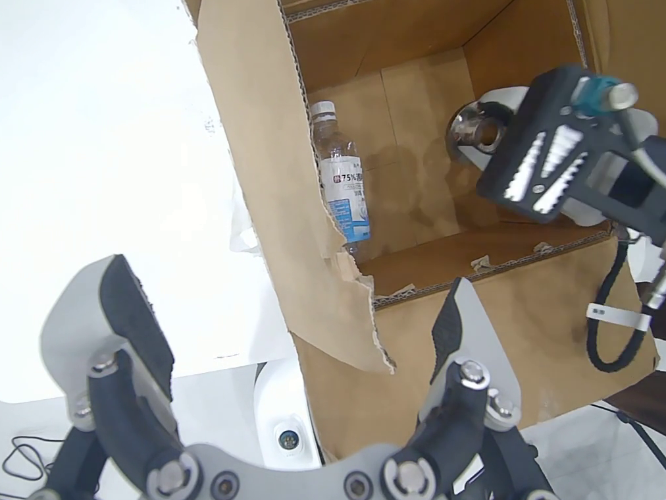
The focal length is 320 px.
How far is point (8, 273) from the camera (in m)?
0.397
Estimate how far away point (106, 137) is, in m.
0.377
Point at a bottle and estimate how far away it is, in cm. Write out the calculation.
Position in the image: (343, 190)
Edge pixels: (327, 100), (354, 244)
Apparent size = sqrt((354 - 327)^2 + (244 - 100)^2) = 147 px
Physical size: about 15.9 cm
Distance from the camera = focal length * physical size / apparent size = 320 * 15.9 / 147 = 34.6 cm
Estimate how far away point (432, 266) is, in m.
0.308
